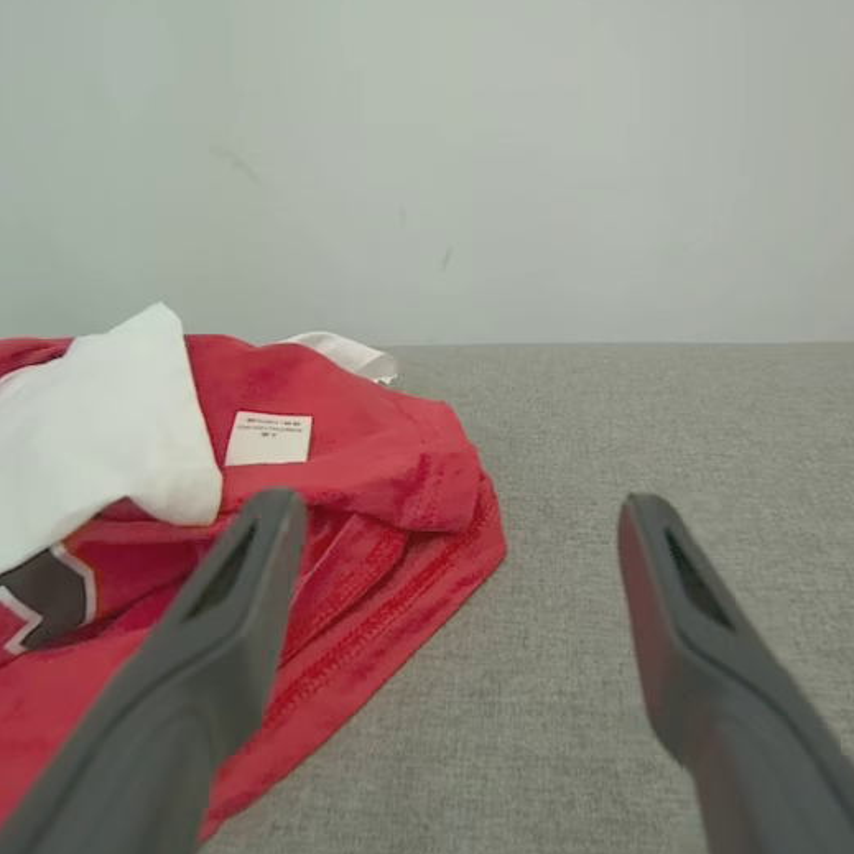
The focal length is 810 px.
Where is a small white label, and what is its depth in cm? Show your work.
Location: (270, 438)
Opposite edges: (229, 439), (310, 439)
Span in the image = 310 - 229 = 81 px
Actual span: about 2.5 cm
Distance from the camera = focal length * actual span / span in the image = 810 * 2.5 / 81 = 25.0 cm
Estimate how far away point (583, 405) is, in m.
0.358
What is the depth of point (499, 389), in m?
0.379
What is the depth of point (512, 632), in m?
0.236
